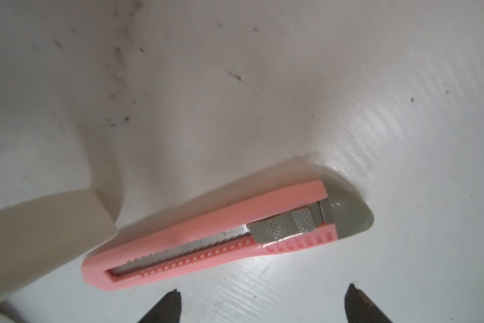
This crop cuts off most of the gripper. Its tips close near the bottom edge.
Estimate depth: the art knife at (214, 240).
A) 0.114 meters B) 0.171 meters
A
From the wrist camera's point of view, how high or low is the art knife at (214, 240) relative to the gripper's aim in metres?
0.011 meters up.
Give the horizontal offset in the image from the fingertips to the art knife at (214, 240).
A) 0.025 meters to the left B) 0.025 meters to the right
A
